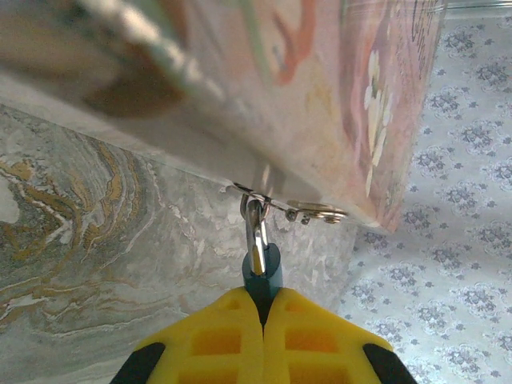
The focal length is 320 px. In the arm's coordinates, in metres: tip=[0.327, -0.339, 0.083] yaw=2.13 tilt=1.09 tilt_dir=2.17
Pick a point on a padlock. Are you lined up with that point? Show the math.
Padlock: at (262, 268)
Spot straight below the gripper: (114, 251)
Error right in the image ≈ 0.004 m
Error up in the image ≈ 0.013 m (measured in the arm's xy plane; from this camera angle, the point appears below the landing spot)
Image right, in the arm's axes = (cos(yaw), sin(yaw)) = (cos(2.13), sin(2.13)) = (-0.531, 0.848)
Image up, in the arm's axes = (-sin(yaw), cos(yaw)) = (-0.848, -0.531)
Move = error right × image right + error up × image up = 0.004 × (-0.531, 0.848) + 0.013 × (-0.848, -0.531) = (-0.013, -0.004) m
New position = tip + move = (0.327, -0.339) + (-0.013, -0.004) = (0.314, -0.343) m
Length of the move = √((-0.013)² + (-0.004)²) = 0.014 m
Lined up (within 0.02 m)? 0.014 < 0.02, so yes
